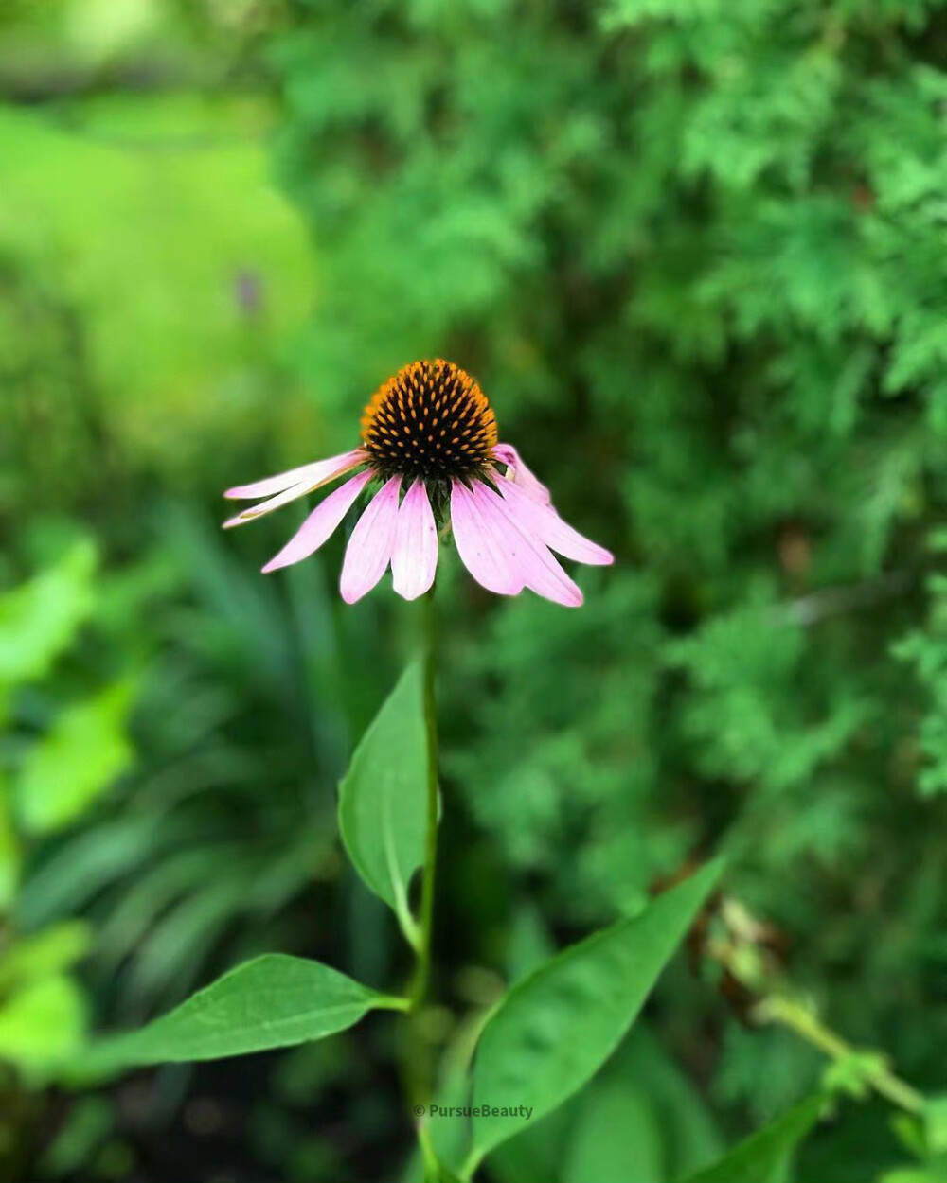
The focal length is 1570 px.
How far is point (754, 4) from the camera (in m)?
0.501
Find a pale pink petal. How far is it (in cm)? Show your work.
Location: (299, 477)
Edge pixels: (225, 496), (367, 457)
Size in pixels = √((367 - 225)² + (496 - 457)²) = 147 px
Real size ≈ 3.3 cm
Depth = focal length × real size / size in pixels = 1570 × 3.3 / 147 = 35.2 cm
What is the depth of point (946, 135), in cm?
45.8
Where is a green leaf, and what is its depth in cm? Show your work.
Location: (246, 1015)
Edge pixels: (85, 1058), (398, 998)
Size in pixels = √((398 - 85)² + (1058 - 998)²) = 319 px
Real size ≈ 7.1 cm
Depth = focal length × real size / size in pixels = 1570 × 7.1 / 319 = 34.9 cm
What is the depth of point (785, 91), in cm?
50.2
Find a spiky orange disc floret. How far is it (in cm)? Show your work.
Location: (430, 424)
Edge pixels: (363, 425), (495, 422)
Size in pixels = √((495 - 363)² + (425 - 422)²) = 132 px
Real size ≈ 3.0 cm
Depth = focal length × real size / size in pixels = 1570 × 3.0 / 132 = 35.7 cm
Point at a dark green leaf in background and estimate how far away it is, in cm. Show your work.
Location: (576, 1012)
Edge pixels: (473, 1144), (715, 862)
Size in pixels = √((715 - 473)² + (1144 - 862)²) = 372 px
Real size ≈ 9.1 cm
Depth = focal length × real size / size in pixels = 1570 × 9.1 / 372 = 38.4 cm
